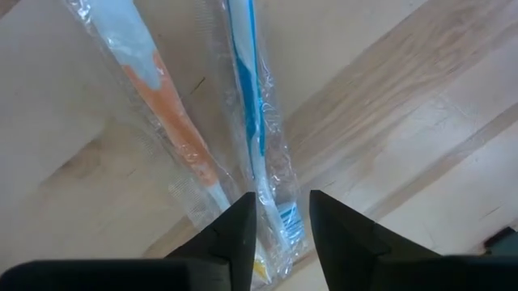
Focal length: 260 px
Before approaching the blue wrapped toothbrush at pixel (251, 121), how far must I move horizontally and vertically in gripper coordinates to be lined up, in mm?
14 millimeters left and 28 millimeters up

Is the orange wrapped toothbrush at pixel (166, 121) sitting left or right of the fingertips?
Left

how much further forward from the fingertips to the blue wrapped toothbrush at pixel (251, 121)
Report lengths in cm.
0.9 centimeters

